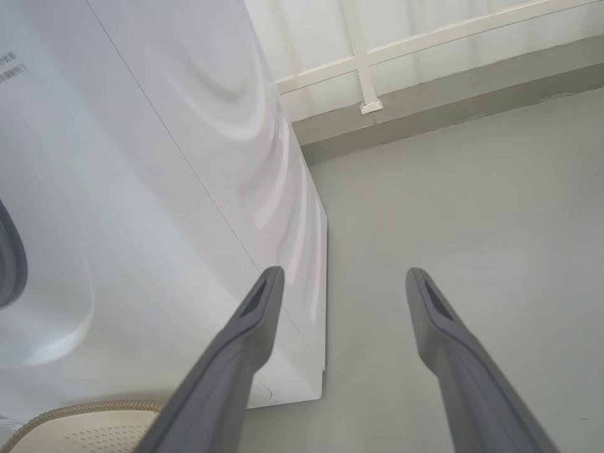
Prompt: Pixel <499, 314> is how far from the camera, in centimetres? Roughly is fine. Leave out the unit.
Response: 43

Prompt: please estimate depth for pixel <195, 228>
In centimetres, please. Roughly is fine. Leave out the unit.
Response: 25

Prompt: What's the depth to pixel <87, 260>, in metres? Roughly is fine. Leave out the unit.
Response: 0.26

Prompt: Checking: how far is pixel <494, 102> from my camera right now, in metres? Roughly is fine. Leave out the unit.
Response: 0.89

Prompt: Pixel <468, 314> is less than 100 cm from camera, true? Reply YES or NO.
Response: YES

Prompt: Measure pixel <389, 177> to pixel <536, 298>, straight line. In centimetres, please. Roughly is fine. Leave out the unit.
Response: 50

